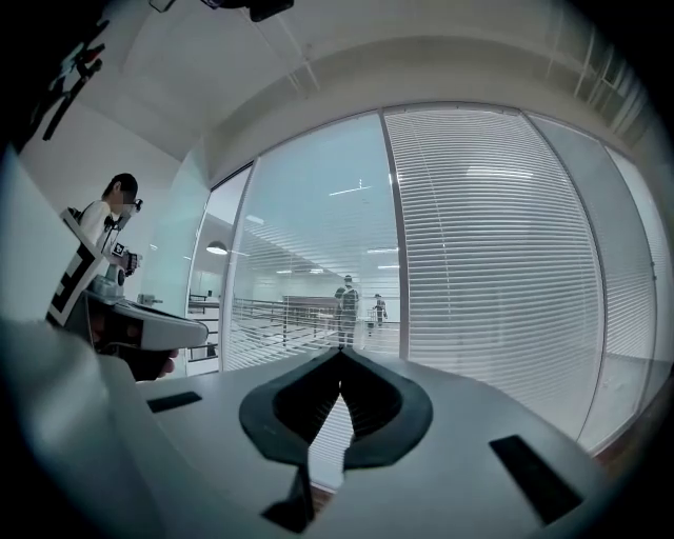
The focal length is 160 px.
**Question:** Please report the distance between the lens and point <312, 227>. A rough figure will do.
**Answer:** Estimated at 27 in.

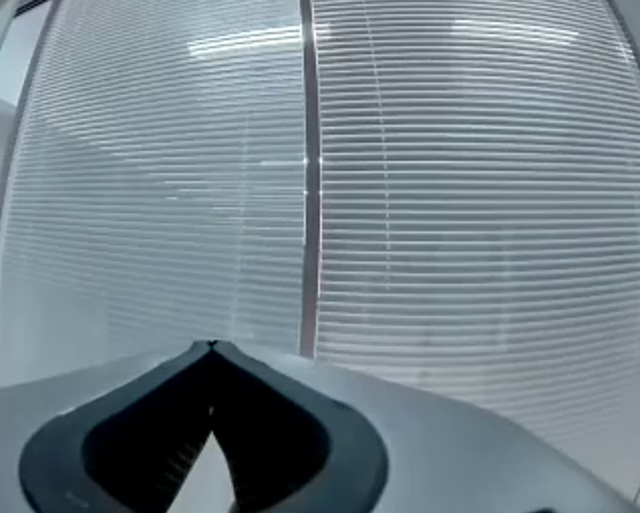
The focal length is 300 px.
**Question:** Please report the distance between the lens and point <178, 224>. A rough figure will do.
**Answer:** Estimated at 25 in.

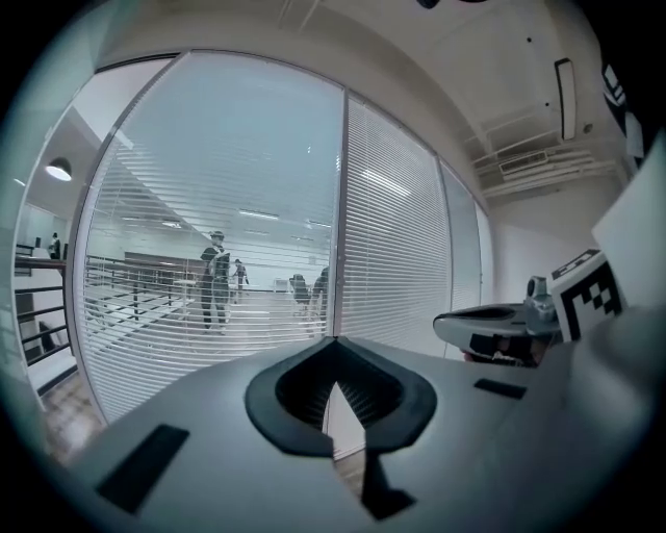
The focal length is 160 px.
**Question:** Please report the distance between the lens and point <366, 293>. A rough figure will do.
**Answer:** Estimated at 25 in.

